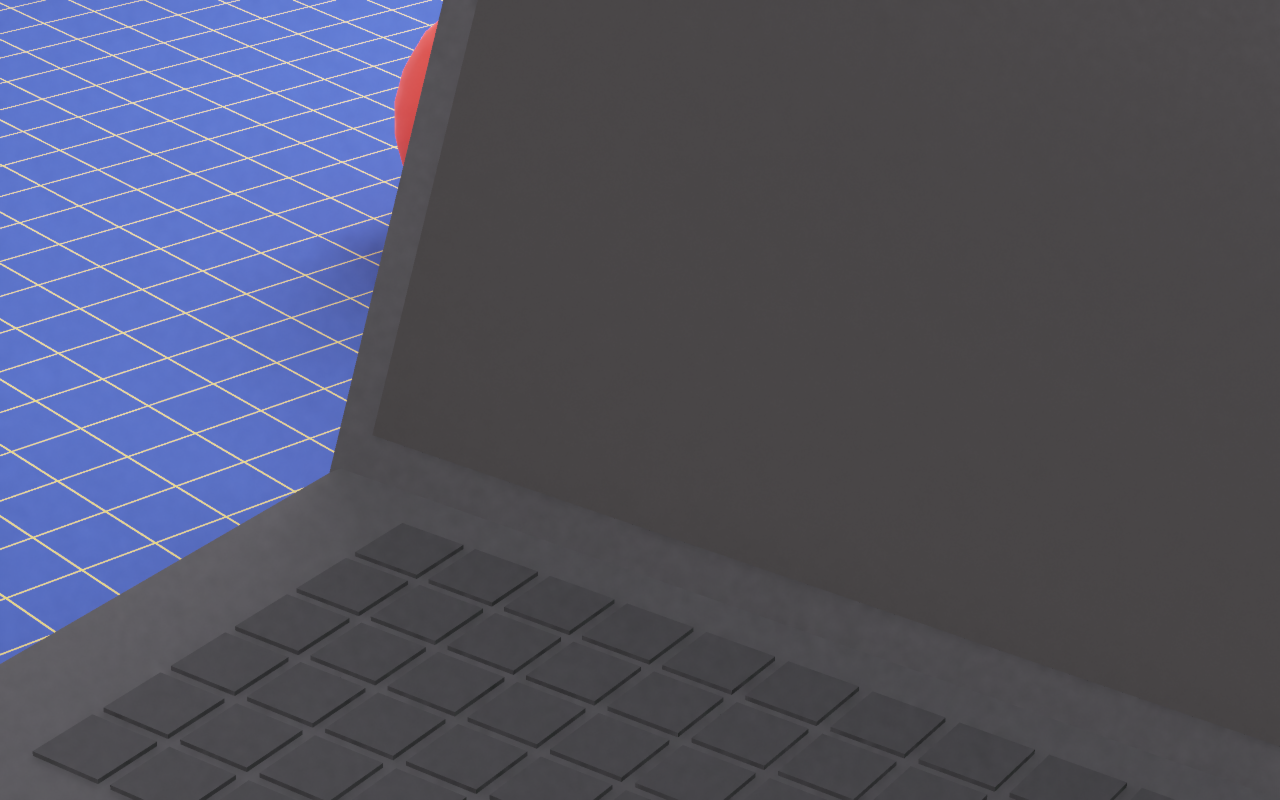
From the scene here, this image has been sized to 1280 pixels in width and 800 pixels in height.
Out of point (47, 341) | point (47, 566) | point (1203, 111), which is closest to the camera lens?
point (1203, 111)

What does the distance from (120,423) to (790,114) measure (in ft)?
0.62

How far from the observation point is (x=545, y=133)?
2.141 ft

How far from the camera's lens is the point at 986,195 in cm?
60.2

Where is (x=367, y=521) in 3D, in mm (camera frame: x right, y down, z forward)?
(-58, 26, 656)

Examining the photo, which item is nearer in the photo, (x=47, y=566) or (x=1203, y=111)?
(x=1203, y=111)

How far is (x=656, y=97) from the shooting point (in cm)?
63.9

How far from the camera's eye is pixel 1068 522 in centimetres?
59.2

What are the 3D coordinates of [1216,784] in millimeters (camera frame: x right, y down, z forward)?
(107, 71, 574)

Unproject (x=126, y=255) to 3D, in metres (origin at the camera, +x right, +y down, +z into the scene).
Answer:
(-0.134, -0.038, 0.808)

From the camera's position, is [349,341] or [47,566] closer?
[47,566]

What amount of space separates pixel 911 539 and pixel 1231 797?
0.08 m

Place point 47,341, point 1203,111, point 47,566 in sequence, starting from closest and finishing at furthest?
point 1203,111 < point 47,566 < point 47,341

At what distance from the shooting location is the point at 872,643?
61.2 centimetres

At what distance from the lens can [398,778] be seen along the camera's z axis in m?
0.56

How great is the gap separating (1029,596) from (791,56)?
0.391 ft

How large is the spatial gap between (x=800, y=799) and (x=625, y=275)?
0.13 m

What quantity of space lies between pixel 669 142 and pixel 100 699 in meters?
0.16

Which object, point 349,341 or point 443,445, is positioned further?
point 349,341

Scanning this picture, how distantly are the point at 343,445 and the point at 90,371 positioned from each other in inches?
3.82

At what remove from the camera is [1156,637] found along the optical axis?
0.58 metres

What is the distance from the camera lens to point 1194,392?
1.903ft

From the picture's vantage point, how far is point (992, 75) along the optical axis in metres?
0.60
